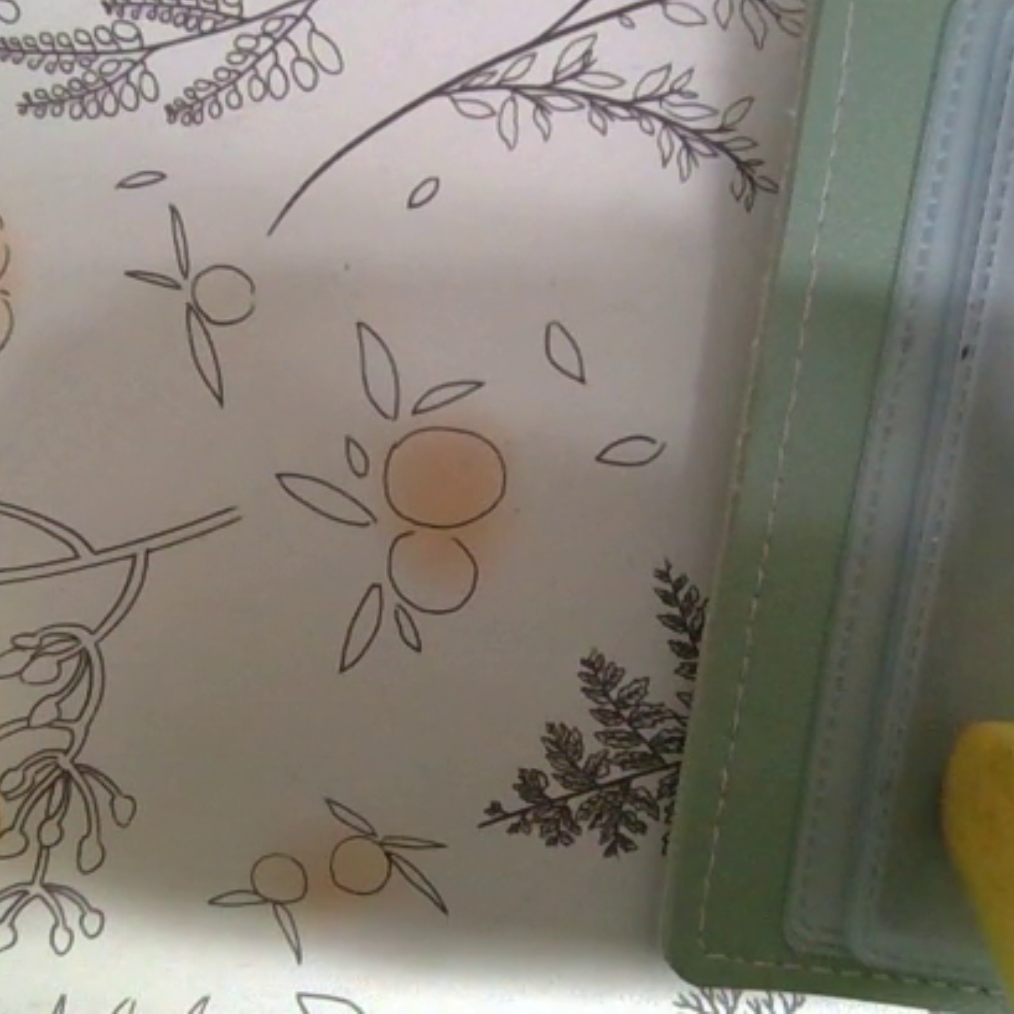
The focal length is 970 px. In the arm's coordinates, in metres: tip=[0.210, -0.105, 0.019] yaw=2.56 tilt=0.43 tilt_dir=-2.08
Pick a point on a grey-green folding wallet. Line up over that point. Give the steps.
Grey-green folding wallet: at (983, 516)
Where the gripper would land: (470, 740)
Gap right in the picture ≈ 0.051 m
Gap up in the picture ≈ 0.024 m
Picture right, in the arm's axes = (cos(yaw), sin(yaw)) = (cos(2.56), sin(2.56)) = (-0.836, 0.549)
Picture up, in the arm's axes = (-sin(yaw), cos(yaw)) = (-0.549, -0.836)
Move = gap right × picture right + gap up × picture up = 0.051 × (-0.836, 0.549) + 0.024 × (-0.549, -0.836) = (-0.056, 0.008) m
Goal = tip + move = (0.210, -0.105) + (-0.056, 0.008) = (0.154, -0.097) m
Length of the move = √((-0.056)² + 0.008²) = 0.057 m
Lined up to begin with (within 0.02 m)? 0.057 ≥ 0.02, so no
